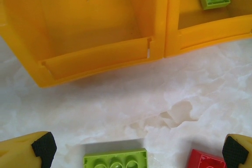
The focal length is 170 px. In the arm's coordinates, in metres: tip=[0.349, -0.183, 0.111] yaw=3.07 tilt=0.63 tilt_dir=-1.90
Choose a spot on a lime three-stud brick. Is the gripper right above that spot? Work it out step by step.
Lime three-stud brick: pixel (115, 165)
Going straight down, the gripper lands at: (122, 123)
Error right in the image: about -0.006 m
Error up in the image: about -0.042 m
Image right, in the arm's axes = (cos(yaw), sin(yaw)) = (cos(3.07), sin(3.07)) = (-0.997, 0.072)
Image up, in the arm's axes = (-sin(yaw), cos(yaw)) = (-0.072, -0.997)
Move = error right * image right + error up * image up = -0.006 * (-0.997, 0.072) + (-0.042) * (-0.072, -0.997) = (0.009, 0.041) m
New position = tip + move = (0.349, -0.183) + (0.009, 0.041) = (0.358, -0.142) m
Length of the move = sqrt(0.009^2 + 0.041^2) = 0.042 m
Lined up (within 0.02 m)? 0.042 >= 0.02, so no
